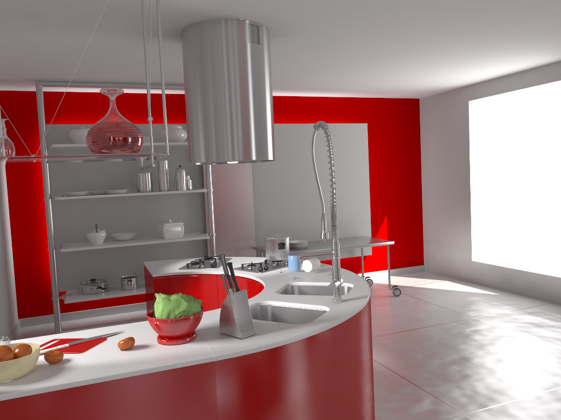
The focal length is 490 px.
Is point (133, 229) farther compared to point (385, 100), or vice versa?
point (385, 100)

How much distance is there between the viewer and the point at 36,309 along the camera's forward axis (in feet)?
17.9

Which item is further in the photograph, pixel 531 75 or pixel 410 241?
pixel 410 241

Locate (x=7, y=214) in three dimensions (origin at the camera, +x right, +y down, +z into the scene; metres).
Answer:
(-2.93, 0.05, 5.22)

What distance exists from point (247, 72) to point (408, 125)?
4418 millimetres

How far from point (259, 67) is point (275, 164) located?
9.08ft

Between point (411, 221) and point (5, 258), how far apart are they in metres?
5.30

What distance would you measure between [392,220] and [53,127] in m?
4.64

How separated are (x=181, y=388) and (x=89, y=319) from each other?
14.2 ft

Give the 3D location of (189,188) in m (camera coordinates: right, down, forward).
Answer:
(-1.01, -0.24, 5.39)

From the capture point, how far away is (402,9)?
10.6ft

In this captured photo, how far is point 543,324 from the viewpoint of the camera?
4.65 m

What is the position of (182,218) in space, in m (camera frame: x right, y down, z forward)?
(-1.16, 0.10, 5.71)

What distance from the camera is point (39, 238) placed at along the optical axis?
17.8ft

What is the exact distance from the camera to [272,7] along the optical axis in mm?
3090

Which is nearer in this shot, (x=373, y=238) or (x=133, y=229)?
(x=133, y=229)

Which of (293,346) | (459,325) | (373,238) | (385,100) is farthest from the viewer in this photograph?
(385,100)

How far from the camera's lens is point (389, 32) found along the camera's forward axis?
3751mm

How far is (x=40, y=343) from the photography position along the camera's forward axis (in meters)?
2.01

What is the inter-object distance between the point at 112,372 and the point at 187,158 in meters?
4.23

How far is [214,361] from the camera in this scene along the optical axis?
1777 millimetres

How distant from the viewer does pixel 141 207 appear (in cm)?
554

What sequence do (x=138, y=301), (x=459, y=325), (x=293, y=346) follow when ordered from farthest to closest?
(x=138, y=301)
(x=459, y=325)
(x=293, y=346)
